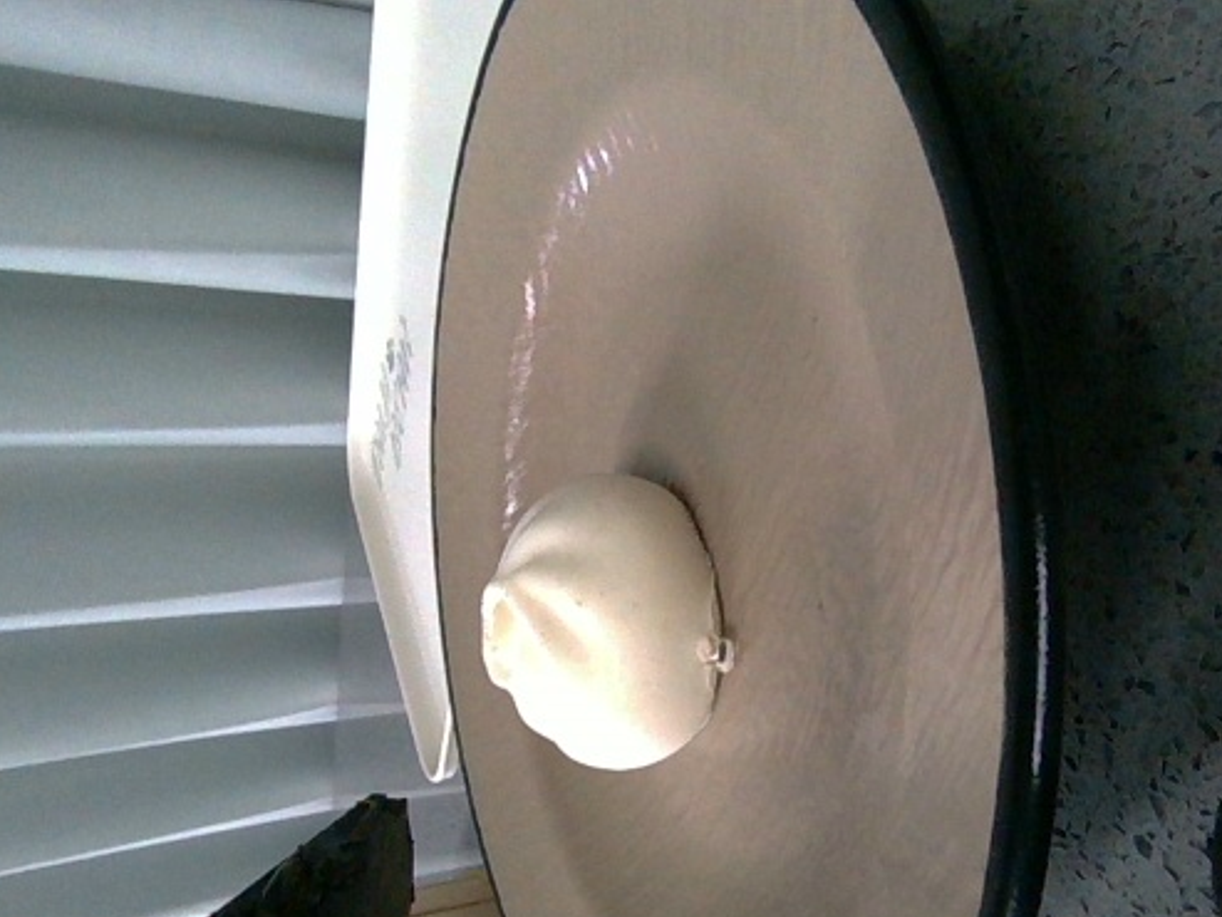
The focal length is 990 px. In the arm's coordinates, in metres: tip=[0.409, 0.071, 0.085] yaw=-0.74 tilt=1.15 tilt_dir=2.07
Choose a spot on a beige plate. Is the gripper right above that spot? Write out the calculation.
Beige plate: pixel (702, 283)
Going straight down, the gripper lands at: (1185, 744)
Offset right in the picture ≈ -0.091 m
Offset up in the picture ≈ 0.061 m
Picture right, in the arm's axes = (cos(yaw), sin(yaw)) = (cos(-0.74), sin(-0.74)) = (0.738, -0.674)
Picture up, in the arm's axes = (-sin(yaw), cos(yaw)) = (0.674, 0.738)
Move = offset right × picture right + offset up × picture up = -0.091 × (0.738, -0.674) + 0.061 × (0.674, 0.738) = (-0.026, 0.106) m
New position = tip + move = (0.409, 0.071) + (-0.026, 0.106) = (0.383, 0.177) m
Length of the move = √((-0.026)² + 0.106²) = 0.109 m
Lined up (within 0.02 m)? 0.109 ≥ 0.02, so no
